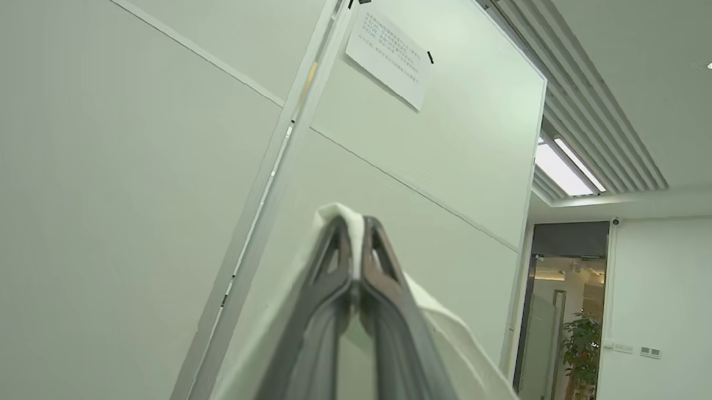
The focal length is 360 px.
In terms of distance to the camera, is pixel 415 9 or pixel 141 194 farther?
pixel 415 9

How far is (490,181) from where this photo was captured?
3.802 ft

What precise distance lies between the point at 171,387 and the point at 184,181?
0.389 meters

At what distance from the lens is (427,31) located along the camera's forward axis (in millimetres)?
1039

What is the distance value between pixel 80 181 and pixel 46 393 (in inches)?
13.68

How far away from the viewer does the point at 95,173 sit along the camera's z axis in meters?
0.573

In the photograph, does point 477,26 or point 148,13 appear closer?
point 148,13

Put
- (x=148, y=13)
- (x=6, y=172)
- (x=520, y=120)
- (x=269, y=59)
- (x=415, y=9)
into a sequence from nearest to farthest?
(x=6, y=172) → (x=148, y=13) → (x=269, y=59) → (x=415, y=9) → (x=520, y=120)

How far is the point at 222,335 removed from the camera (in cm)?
70.4

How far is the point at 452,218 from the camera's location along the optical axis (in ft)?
3.431

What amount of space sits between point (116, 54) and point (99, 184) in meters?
0.229

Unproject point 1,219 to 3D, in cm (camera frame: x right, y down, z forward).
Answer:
(-53.8, 2.9, 49.8)

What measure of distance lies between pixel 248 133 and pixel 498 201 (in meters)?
0.819

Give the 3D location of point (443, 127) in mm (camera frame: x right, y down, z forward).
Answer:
(268, -223, 1116)

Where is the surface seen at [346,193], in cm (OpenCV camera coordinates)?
(-2.4, -1.8, 91.1)

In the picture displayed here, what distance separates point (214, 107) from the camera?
70.6 cm

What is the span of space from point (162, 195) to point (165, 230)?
0.064 meters

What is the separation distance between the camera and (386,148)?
3.259ft

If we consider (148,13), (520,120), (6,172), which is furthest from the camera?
(520,120)

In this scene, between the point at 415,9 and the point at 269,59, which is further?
the point at 415,9

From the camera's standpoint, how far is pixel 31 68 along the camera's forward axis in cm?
51.9

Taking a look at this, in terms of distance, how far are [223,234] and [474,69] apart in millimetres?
908

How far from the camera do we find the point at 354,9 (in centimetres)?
93.1
